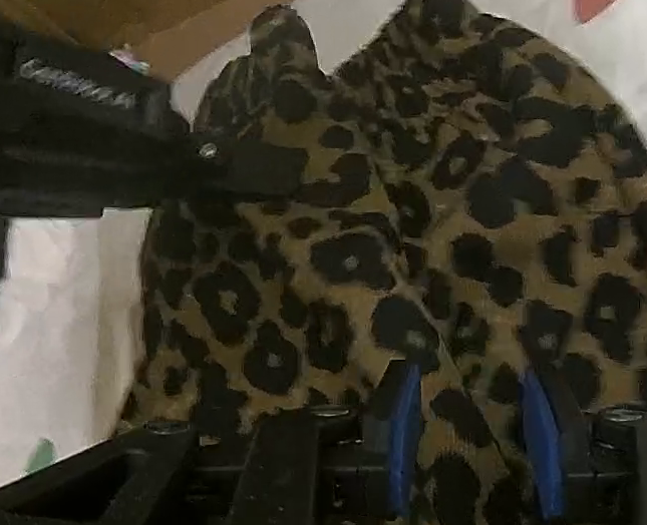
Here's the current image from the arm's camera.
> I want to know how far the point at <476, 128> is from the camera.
Around 10 inches.
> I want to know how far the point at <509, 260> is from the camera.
Around 9 inches.
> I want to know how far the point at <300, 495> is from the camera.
Around 3 inches.
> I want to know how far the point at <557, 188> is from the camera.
Around 9 inches.
